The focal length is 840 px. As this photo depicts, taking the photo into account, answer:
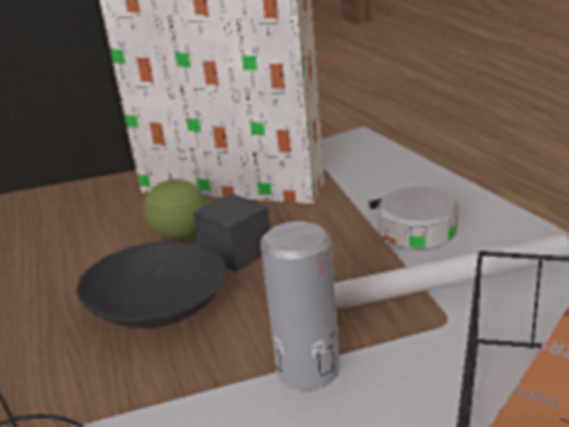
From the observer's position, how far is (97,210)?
1.002 meters

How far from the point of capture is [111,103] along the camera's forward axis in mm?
1320

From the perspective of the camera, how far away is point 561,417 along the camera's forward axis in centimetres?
53.1

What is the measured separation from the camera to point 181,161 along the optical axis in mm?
998

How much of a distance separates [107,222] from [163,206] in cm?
10.8

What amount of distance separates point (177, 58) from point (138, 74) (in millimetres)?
51

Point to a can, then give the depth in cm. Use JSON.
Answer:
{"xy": [418, 218], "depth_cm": 85.7}

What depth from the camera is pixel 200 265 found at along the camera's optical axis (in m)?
0.842

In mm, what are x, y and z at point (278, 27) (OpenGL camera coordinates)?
(-3, 185, -891)

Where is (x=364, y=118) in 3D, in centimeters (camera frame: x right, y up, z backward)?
(27.7, 32.3, -292.8)

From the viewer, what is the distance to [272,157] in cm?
96.3

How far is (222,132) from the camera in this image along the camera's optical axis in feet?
3.168

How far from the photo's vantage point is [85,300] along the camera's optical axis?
0.788m
